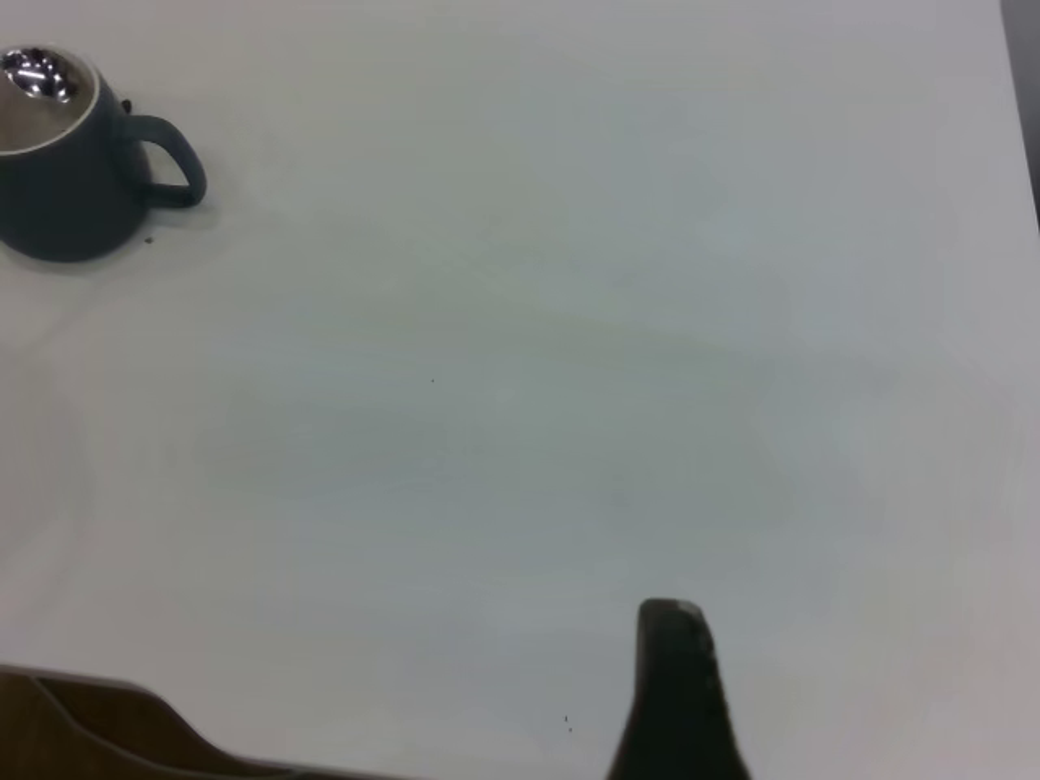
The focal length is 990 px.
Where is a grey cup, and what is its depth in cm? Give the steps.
Position in the image: (65, 195)
Opposite edges: (103, 77), (103, 255)
Apparent size = 255 − 77 = 178 px
Actual size ≈ 9.9 cm
Distance = focal length × actual size ÷ apparent size = 990 × 9.9 ÷ 178 = 55.1 cm
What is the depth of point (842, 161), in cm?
61.2
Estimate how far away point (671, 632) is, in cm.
11.4
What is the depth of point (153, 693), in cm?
45.0
